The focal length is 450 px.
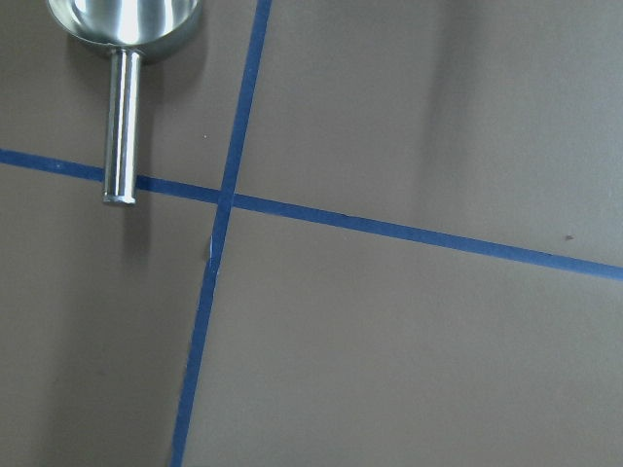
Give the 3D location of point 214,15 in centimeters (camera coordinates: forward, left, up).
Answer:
(32.1, 7.0, 15.5)

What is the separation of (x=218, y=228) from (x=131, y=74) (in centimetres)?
11.3

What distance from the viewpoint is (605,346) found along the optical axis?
1.122ft

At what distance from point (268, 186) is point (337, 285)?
0.088 meters

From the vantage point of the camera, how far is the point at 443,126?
1.094 ft

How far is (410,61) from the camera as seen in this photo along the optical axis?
332 millimetres

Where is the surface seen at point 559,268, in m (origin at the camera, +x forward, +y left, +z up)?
(0.340, -0.186, -0.027)

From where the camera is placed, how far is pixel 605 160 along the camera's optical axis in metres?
0.343

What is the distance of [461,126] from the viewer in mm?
335

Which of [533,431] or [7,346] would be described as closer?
[7,346]

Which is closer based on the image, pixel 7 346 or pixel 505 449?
pixel 7 346

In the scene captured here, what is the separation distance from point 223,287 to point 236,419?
0.313ft

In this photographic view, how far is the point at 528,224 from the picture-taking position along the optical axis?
1.109 ft

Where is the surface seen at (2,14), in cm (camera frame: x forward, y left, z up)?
(31.1, 21.6, 15.2)

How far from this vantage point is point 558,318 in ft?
1.114

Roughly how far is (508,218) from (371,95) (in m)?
0.137

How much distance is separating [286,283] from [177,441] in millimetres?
136

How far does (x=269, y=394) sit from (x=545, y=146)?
27.6 centimetres

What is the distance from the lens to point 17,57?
312mm

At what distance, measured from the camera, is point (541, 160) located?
0.339 m
